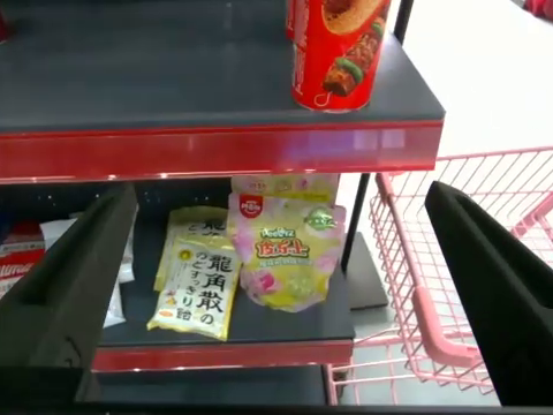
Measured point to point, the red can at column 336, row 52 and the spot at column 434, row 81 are 2.32 metres apart.
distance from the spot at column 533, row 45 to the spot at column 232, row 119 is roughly 3.05 metres
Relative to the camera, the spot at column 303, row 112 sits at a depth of 0.30 metres.
